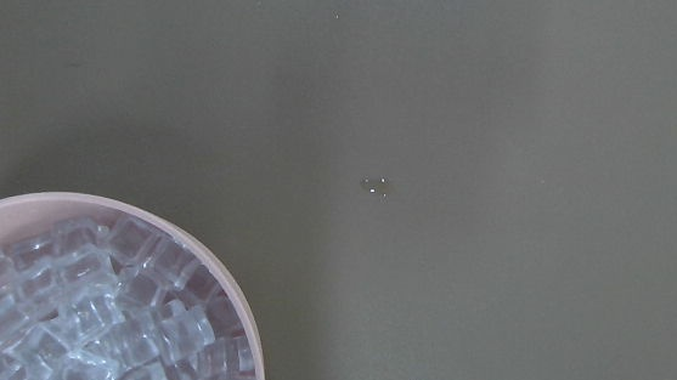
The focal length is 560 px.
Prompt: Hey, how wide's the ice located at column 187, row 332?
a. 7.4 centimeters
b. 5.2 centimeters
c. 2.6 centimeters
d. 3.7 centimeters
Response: c

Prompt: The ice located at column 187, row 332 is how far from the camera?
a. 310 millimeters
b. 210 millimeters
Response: a

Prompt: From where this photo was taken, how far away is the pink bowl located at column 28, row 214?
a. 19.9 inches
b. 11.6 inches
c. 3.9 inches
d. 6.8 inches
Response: b

